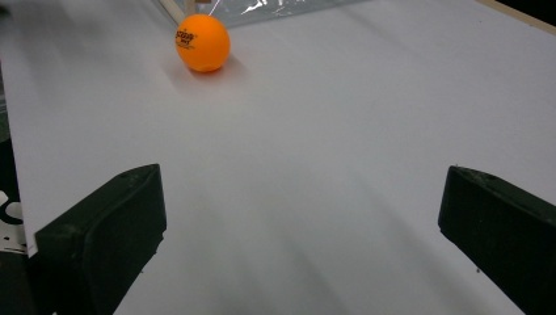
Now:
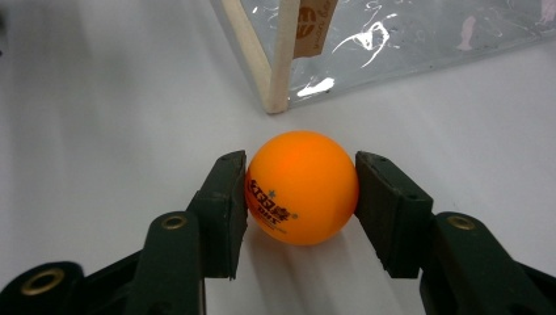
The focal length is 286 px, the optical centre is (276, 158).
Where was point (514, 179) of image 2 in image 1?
[319, 51]
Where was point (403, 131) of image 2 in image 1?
[262, 38]
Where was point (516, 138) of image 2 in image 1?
[321, 38]
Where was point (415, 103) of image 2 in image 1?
[269, 28]
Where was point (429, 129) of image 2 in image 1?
[276, 36]
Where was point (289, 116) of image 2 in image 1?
hidden
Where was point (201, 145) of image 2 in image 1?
[145, 47]
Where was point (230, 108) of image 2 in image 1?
[161, 33]
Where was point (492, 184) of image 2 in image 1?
[308, 53]
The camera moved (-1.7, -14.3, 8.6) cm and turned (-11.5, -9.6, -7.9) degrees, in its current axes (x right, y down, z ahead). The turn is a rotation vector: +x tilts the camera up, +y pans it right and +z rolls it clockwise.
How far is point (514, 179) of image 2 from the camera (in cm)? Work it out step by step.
Same point in image 1: (319, 51)
Lens distortion: small
Corrected for the turn = (319, 51) rotated by (11.5, 9.6, 7.9) degrees = (398, -16)
Parallax in y = -16 - 179 = -195 px
Pixels from centre = -16 - 158 = -174 px
Depth = (focal length * move down - pixels from centre * move ahead) / parallax = (286 * (-14.3) - (-174) * 8.6) / (-195) = (-4089.8 - (-1496.4)) / (-195) = -2593.4 / (-195) = 13.3 cm
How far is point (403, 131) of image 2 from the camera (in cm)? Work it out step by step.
Same point in image 1: (262, 38)
Lens distortion: small
Corrected for the turn = (262, 38) rotated by (11.5, 9.6, 7.9) degrees = (334, -36)
Parallax in y = -36 - 131 = -167 px
Pixels from centre = -36 - 158 = -194 px
Depth = (focal length * move down - pixels from centre * move ahead) / parallax = (286 * (-14.3) - (-194) * 8.6) / (-167) = (-4089.8 - (-1668.4)) / (-167) = -2421.4 / (-167) = 14.5 cm
